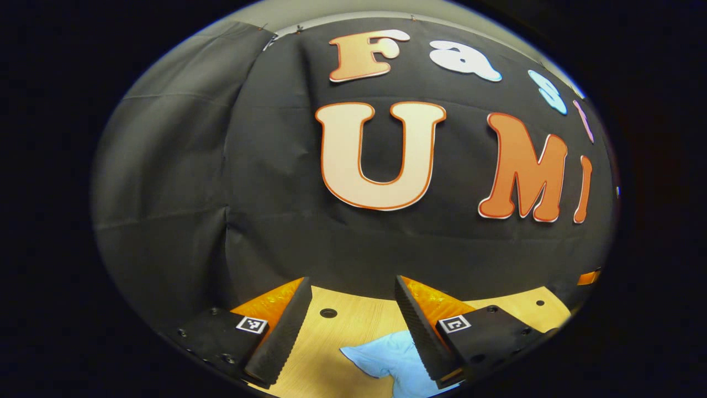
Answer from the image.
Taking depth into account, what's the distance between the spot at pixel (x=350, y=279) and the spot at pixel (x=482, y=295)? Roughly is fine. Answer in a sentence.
The actual distance between the spot at pixel (x=350, y=279) and the spot at pixel (x=482, y=295) is close to 538 mm.

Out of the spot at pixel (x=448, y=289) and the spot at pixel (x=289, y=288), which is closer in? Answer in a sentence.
In the depth comparison of the spot at pixel (x=448, y=289) and the spot at pixel (x=289, y=288), the closer one is the spot at pixel (x=289, y=288).

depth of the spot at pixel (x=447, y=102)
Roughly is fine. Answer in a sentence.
The distance between the lens and the spot at pixel (x=447, y=102) is 341 mm.

